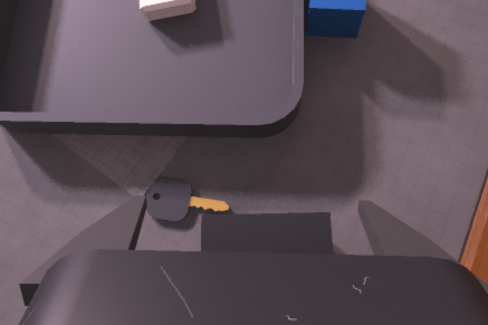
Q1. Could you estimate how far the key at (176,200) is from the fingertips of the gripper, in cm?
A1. Around 7.8 cm to the key at (176,200).

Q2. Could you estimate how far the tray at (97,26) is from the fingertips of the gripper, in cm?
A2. Around 17.1 cm to the tray at (97,26).

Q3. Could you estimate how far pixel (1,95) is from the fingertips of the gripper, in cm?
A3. Around 18.7 cm to pixel (1,95).

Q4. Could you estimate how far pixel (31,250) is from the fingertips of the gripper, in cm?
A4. Around 14.4 cm to pixel (31,250).

